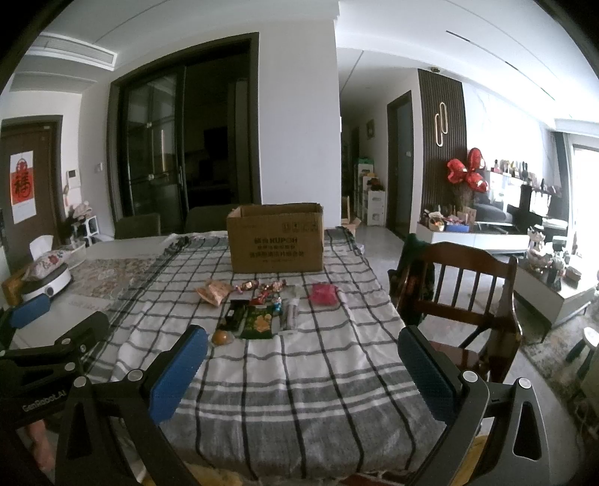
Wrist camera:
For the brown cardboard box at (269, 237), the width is 0.23 metres.
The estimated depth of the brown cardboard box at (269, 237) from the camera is 0.55 metres.
